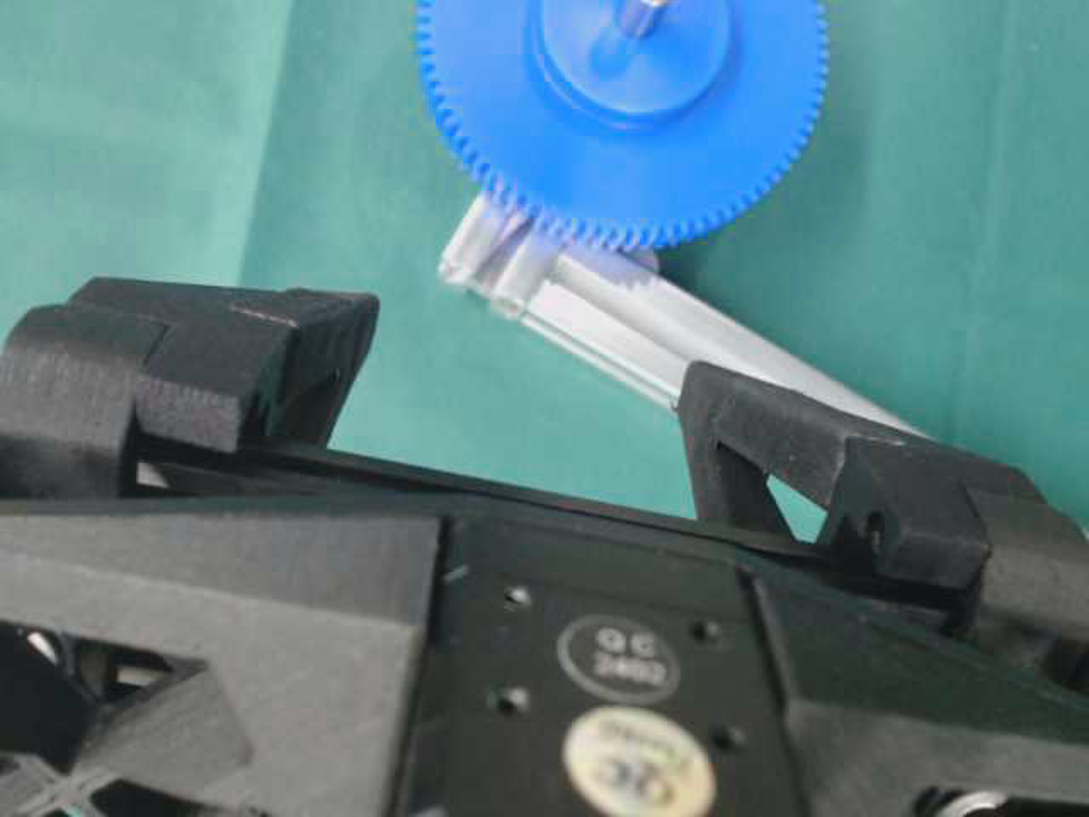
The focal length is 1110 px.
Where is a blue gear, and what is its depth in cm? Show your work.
Position in the image: (630, 143)
Opposite edges: (438, 125), (814, 125)
Size in pixels = 814 - 438 = 376 px
Real size: about 11.0 cm
Depth = focal length * real size / size in pixels = 1110 * 11.0 / 376 = 32.5 cm
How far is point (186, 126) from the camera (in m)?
0.355
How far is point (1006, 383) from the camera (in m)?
0.361
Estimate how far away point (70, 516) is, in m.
0.096
